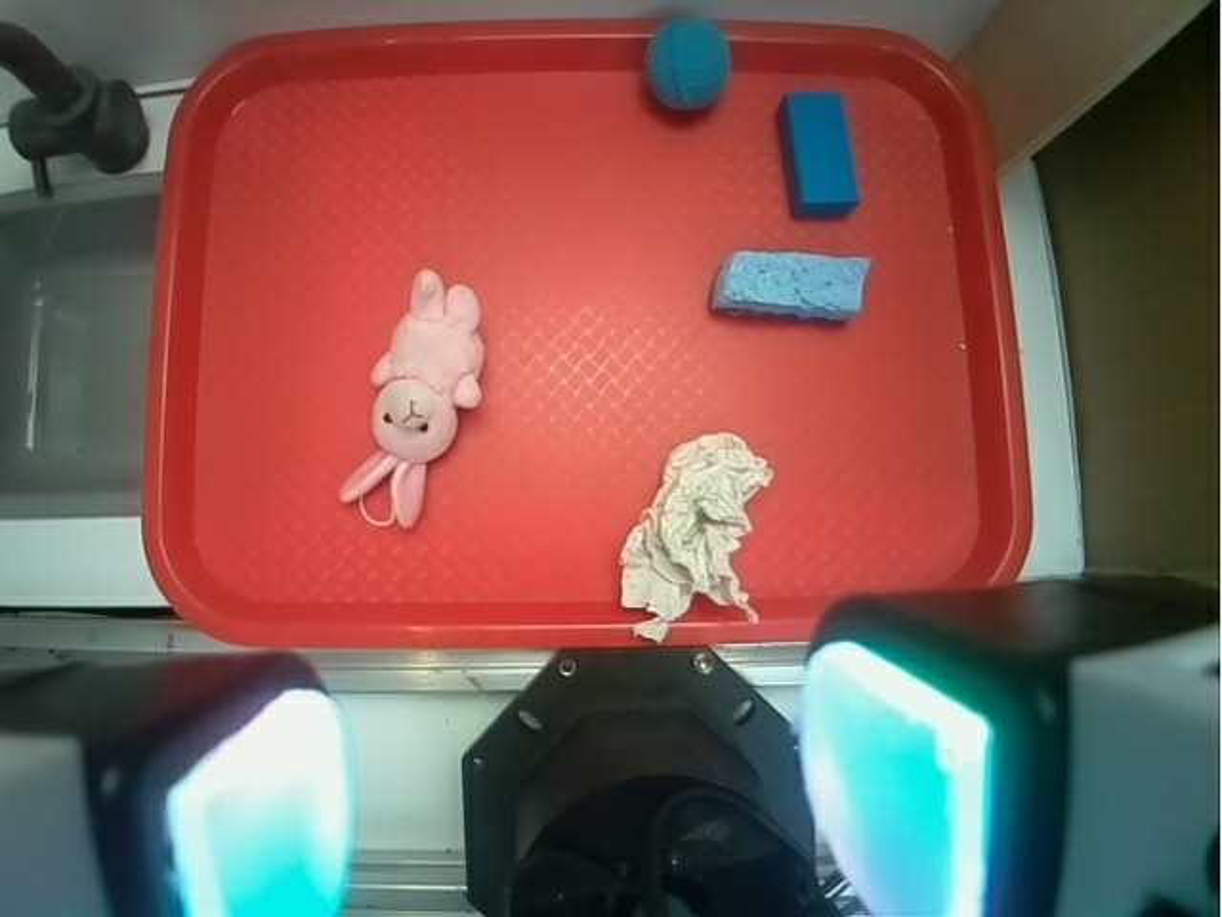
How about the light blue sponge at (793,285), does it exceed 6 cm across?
no
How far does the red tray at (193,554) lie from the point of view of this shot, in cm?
28.8
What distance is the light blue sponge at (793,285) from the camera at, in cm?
28.4
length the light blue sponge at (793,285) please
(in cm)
6.7
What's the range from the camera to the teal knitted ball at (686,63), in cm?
28.3
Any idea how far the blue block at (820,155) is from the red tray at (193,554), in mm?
354
